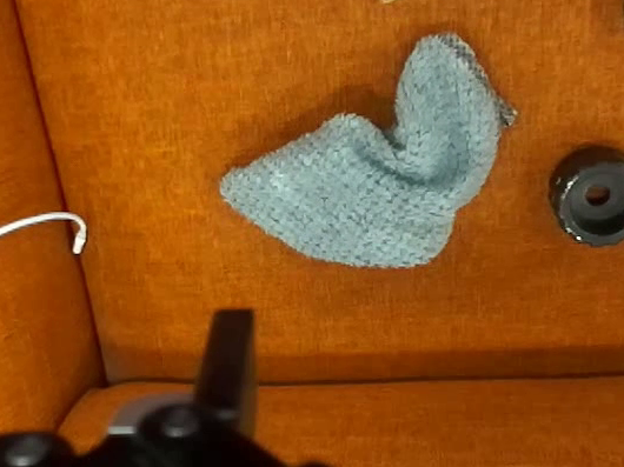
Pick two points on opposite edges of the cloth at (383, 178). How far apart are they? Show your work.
Real size ≈ 16.3 cm
Endpoints: (287, 245), (500, 99)
Apparent size = √((500 - 287)² + (245 - 99)²) = 258 px
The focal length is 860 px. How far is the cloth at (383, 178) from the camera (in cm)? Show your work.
Distance = focal length × real size / apparent size = 860 × 16.3 / 258 = 54.3 cm
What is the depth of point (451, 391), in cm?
61.9
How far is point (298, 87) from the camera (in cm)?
56.4
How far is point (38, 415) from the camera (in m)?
0.604
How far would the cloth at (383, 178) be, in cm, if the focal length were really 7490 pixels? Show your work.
Distance = focal length × real size / apparent size = 7490 × 16.3 / 258 = 473.2 cm
